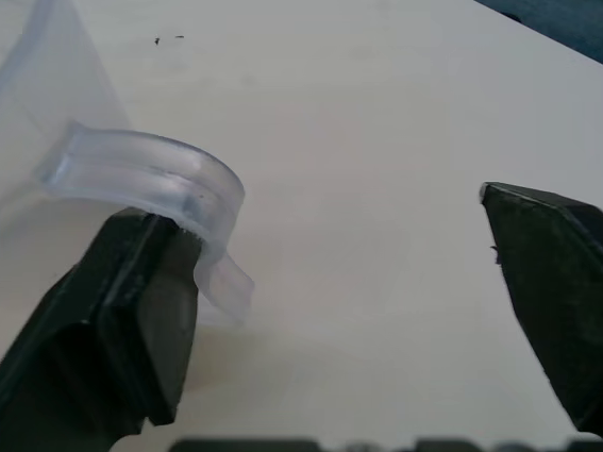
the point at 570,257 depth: 0.067 meters
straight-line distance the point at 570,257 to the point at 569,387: 0.021 meters
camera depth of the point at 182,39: 0.230 meters
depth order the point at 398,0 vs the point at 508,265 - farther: The point at 398,0
